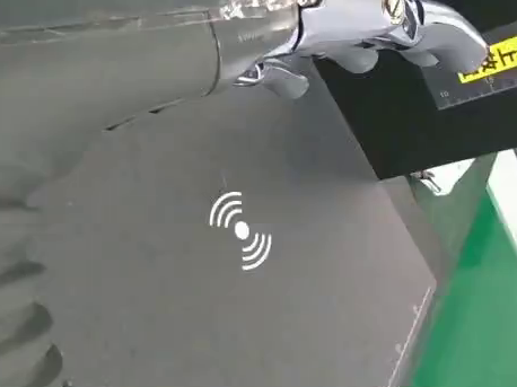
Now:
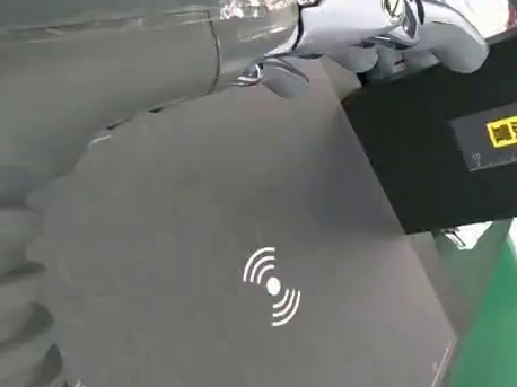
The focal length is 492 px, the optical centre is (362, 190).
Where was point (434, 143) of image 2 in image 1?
[401, 84]
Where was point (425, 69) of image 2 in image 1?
hidden
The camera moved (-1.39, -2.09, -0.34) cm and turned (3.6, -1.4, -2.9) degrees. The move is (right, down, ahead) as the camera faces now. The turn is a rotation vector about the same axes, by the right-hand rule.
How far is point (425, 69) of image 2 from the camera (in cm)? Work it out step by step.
Match in image 1: hidden, so can't triangulate
Depth by eye ≈ 38.2 cm
